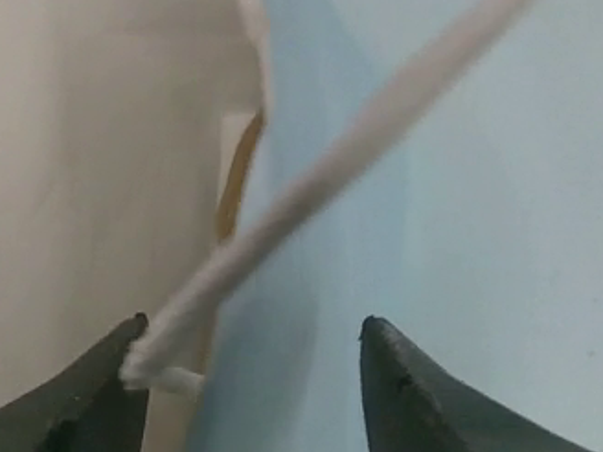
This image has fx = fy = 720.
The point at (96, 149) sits 322 mm from the camera.
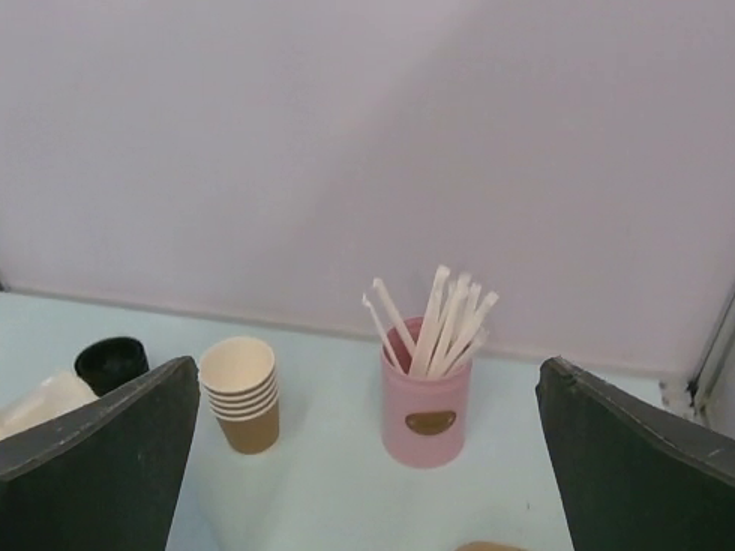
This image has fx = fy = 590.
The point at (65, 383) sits 487 mm from the camera.
